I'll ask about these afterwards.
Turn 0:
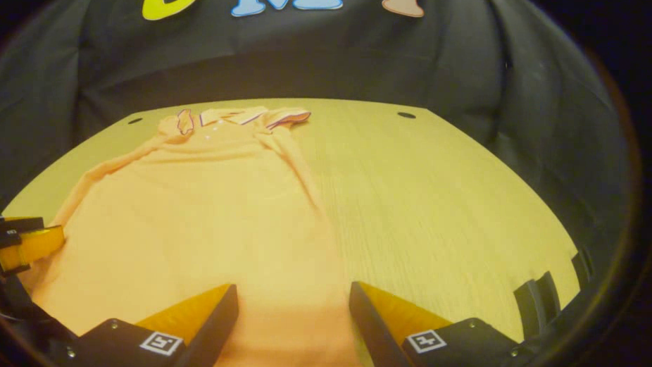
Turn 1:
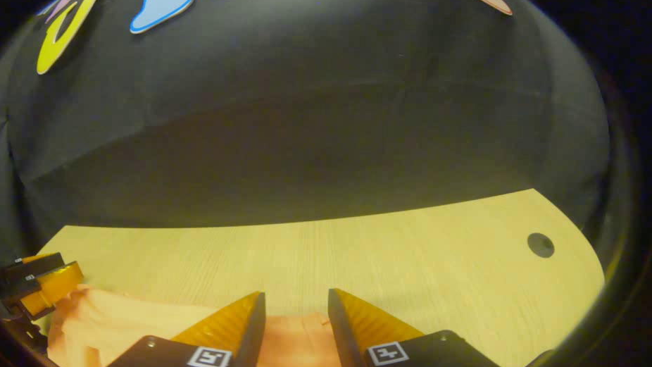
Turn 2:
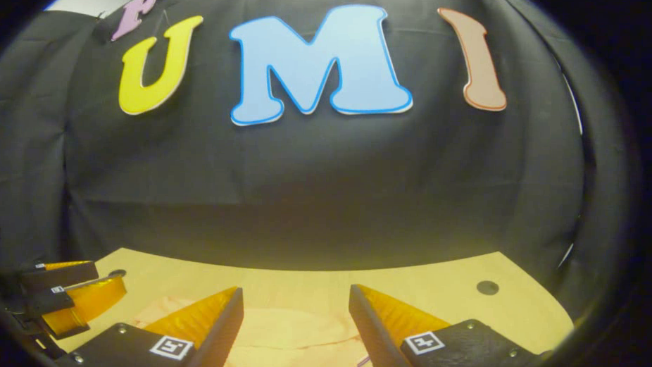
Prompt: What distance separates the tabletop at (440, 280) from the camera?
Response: The camera sees the tabletop at (440, 280) at a depth of 38.4 cm.

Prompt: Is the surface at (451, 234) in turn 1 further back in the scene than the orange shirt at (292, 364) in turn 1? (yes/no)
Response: yes

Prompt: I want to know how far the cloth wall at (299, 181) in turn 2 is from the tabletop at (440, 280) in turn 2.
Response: The distance from the cloth wall at (299, 181) in turn 2 to the tabletop at (440, 280) in turn 2 is 36.9 cm.

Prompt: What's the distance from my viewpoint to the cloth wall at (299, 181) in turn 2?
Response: The cloth wall at (299, 181) in turn 2 lies at roughly 41.9 cm from the camera.

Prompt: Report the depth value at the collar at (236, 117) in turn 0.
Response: Relative to the camera, the collar at (236, 117) in turn 0 sits at a depth of 47.3 cm.

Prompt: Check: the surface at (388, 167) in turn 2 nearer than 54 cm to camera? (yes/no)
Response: yes

